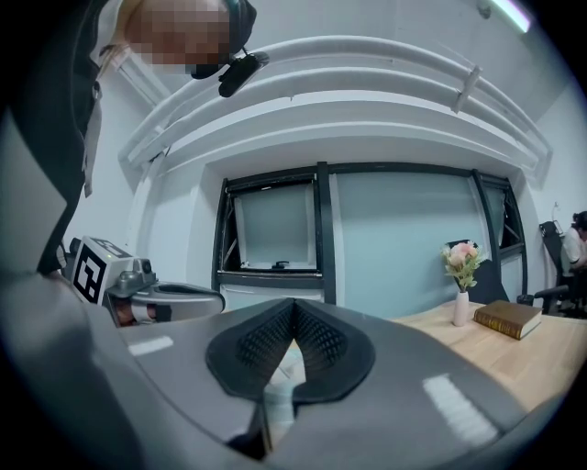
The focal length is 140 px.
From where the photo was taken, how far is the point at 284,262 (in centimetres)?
128.4

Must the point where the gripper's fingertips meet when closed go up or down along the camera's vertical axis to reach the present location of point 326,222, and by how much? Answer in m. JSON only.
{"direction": "up", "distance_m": 0.119}

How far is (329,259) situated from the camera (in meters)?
0.89

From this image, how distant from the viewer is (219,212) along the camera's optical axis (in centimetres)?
117.2

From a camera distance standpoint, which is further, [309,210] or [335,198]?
[309,210]

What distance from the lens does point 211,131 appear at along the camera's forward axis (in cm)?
91.4

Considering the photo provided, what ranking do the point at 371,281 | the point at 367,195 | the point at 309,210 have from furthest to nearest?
the point at 309,210 → the point at 367,195 → the point at 371,281

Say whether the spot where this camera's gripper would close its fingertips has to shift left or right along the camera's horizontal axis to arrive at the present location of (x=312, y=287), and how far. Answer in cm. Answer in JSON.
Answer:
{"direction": "right", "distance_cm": 12.6}

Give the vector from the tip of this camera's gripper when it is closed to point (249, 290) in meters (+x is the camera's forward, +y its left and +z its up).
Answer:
(0.947, 0.365, -0.428)

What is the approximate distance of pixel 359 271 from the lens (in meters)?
0.94

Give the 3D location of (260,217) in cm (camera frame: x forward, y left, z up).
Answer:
(132.4, 34.6, 14.6)

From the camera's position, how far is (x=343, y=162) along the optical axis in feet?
3.48

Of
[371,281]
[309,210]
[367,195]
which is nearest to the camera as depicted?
[371,281]

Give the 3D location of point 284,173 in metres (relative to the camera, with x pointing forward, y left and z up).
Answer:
(1.147, 0.092, 0.505)

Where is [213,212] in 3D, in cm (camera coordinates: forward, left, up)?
(111.6, 72.8, 17.3)

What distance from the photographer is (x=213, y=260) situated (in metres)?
1.08

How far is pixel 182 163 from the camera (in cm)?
113.0

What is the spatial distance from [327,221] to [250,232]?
789mm

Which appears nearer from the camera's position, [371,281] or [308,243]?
[371,281]

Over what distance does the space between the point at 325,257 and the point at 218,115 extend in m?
1.26

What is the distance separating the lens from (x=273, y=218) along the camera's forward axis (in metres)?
1.30

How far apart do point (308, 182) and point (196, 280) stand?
1.18 metres

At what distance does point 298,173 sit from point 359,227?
0.67 metres

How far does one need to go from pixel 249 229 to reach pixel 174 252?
0.70m

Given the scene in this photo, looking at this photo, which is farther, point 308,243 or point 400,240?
point 308,243

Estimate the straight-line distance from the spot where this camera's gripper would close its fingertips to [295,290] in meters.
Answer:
0.94

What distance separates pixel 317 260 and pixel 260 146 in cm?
93.3
